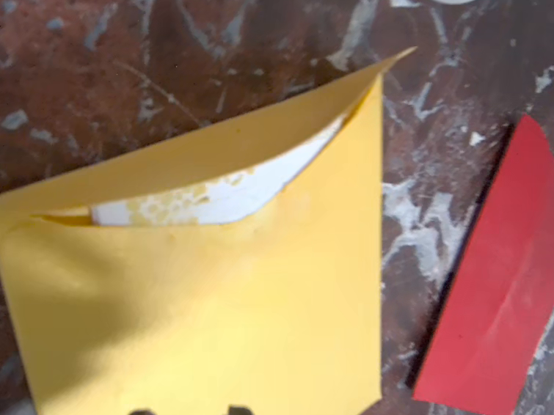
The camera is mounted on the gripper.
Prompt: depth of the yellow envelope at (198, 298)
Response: 121 mm.

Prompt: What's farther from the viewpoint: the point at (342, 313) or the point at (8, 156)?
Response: The point at (342, 313).

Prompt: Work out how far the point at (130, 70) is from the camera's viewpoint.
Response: 95 mm.

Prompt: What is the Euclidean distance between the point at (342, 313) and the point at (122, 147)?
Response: 93 mm.

